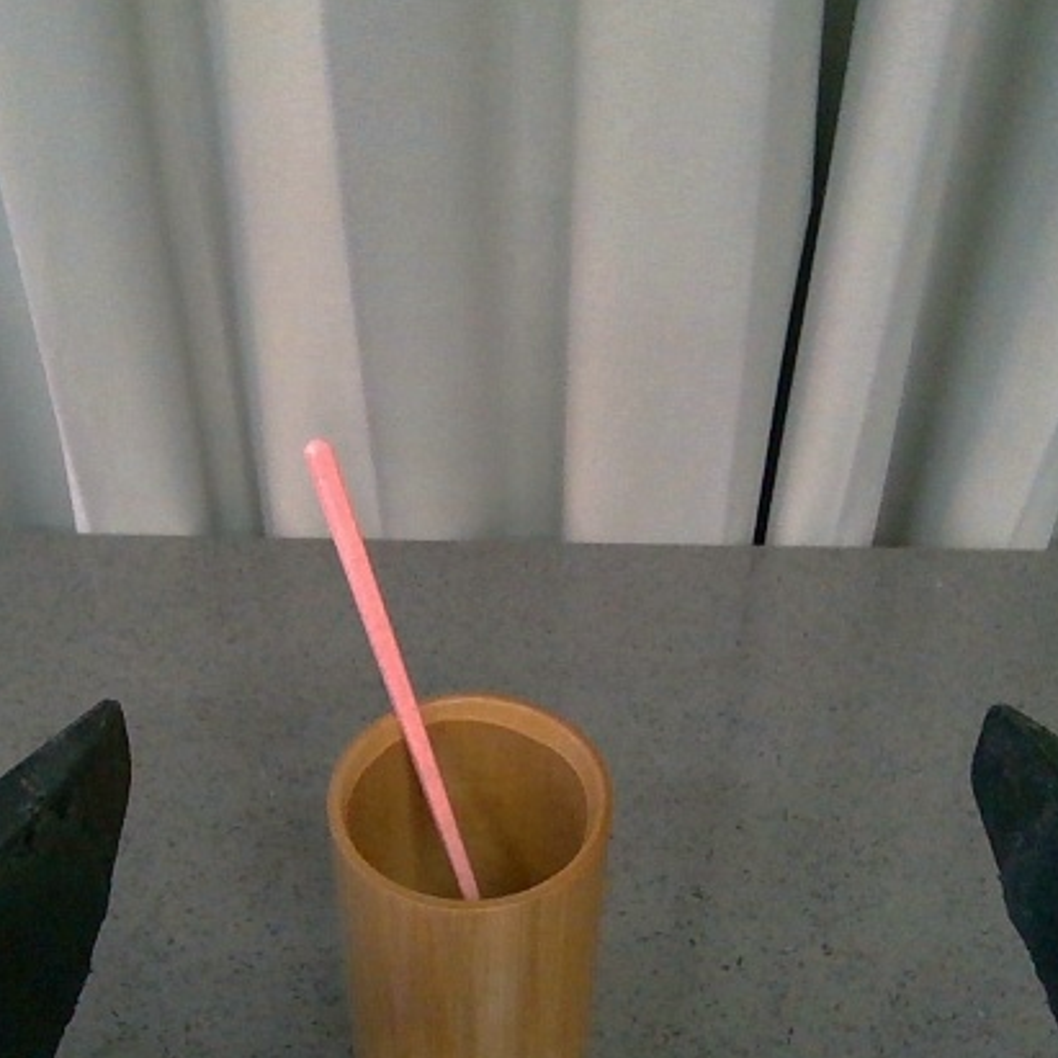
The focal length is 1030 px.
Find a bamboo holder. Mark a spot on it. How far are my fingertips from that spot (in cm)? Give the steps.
Where the fingertips would meet: at (530, 733), depth: about 10.0 cm
Bamboo holder: at (472, 928), depth: about 26.0 cm
Ahead = object depth - fingertip depth = 26.0 - 10.0 = 16.0 cm
Right of the fingertips: about -0.2 cm
Down from the fingertips: about 8.6 cm
Straight-line distance = sqrt(ahead^2 + right^2 + down^2) = sqrt(16.0^2 + (-0.2)^2 + 8.6^2) = 18.2 cm
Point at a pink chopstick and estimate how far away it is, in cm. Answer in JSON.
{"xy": [387, 644], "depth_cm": 30.8}
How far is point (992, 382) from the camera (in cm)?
59.5
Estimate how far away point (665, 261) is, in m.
0.550
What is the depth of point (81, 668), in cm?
55.1
